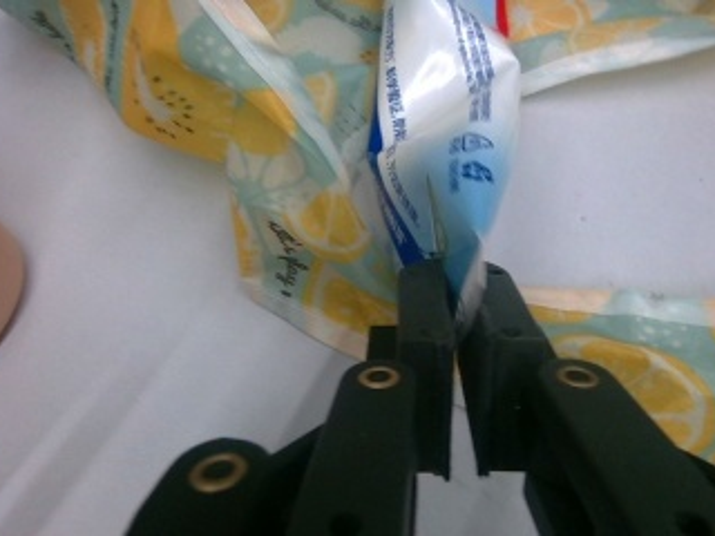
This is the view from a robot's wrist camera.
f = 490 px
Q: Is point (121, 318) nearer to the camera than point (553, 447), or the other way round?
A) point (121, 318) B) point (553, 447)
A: B
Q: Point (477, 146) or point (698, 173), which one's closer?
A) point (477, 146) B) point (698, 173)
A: A
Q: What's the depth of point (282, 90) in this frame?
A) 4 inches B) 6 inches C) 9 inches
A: A
